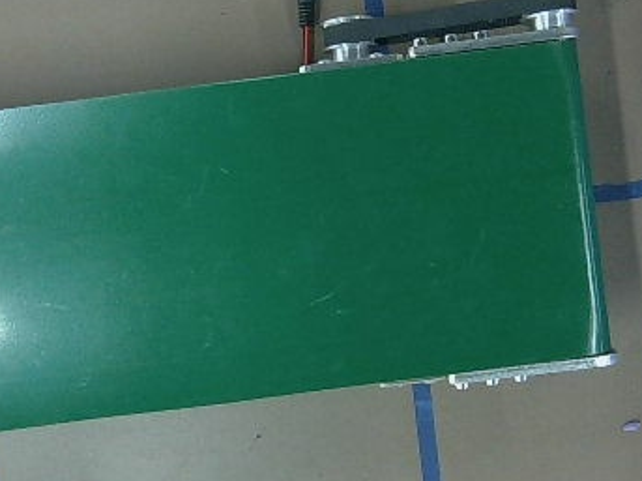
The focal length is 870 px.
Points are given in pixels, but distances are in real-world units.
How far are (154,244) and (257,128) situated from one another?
0.073 metres

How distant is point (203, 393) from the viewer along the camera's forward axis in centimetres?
41.6

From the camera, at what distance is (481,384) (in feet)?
1.561

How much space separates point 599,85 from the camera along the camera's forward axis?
0.462 m

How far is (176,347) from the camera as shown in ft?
1.368

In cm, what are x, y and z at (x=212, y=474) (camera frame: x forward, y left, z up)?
(48.6, 6.0, -12.9)

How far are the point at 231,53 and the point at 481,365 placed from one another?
21.3cm

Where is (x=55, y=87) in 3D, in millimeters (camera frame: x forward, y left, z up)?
(476, 143, 83)

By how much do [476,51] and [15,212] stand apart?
229mm

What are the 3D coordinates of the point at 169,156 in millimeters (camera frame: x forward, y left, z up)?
(413, 71, 40)

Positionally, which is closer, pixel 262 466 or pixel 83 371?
pixel 83 371

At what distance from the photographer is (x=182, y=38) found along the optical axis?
0.471m

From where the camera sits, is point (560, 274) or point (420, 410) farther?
point (420, 410)

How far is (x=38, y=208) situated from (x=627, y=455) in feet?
1.107

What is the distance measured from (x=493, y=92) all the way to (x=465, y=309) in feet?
0.339

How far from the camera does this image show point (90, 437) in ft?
1.602

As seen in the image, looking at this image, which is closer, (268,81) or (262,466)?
(268,81)

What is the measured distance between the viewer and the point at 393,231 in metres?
0.409

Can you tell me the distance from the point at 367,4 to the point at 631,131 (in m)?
0.160

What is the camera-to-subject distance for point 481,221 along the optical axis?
406 millimetres

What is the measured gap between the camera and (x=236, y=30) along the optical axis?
1.540 feet
